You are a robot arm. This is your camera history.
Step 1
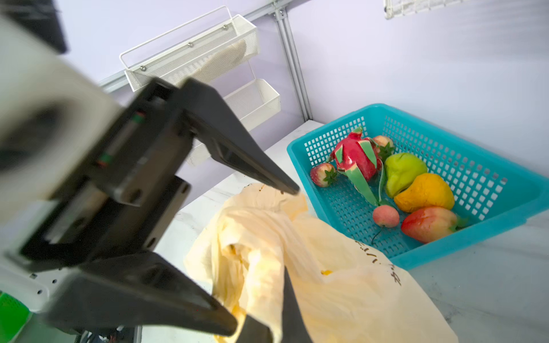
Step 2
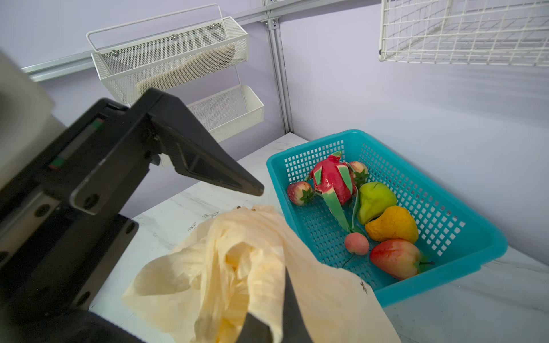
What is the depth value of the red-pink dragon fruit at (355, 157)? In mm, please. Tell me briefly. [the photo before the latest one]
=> Somewhere near 412 mm.
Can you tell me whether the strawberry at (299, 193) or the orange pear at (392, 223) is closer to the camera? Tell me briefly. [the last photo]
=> The nearer one is the orange pear.
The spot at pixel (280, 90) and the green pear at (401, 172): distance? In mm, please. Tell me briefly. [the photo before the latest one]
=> About 514 mm.
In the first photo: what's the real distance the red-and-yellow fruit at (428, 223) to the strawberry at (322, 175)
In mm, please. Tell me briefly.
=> Looks like 214 mm.
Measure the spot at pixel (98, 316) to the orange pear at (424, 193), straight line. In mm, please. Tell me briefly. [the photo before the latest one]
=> 411 mm
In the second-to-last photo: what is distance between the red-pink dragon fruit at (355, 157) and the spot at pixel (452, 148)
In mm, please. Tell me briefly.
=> I'd say 152 mm.
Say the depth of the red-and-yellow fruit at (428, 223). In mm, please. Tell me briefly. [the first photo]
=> Close to 294 mm.
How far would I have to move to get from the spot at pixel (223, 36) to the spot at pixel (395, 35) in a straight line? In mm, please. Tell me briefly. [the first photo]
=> approx 448 mm
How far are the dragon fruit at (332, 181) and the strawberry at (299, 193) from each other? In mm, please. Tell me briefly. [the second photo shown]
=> They're about 82 mm apart.
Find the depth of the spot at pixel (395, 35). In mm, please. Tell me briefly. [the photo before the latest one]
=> 393 mm from the camera.
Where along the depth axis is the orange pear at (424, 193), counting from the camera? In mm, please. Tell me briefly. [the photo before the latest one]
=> The depth is 324 mm.
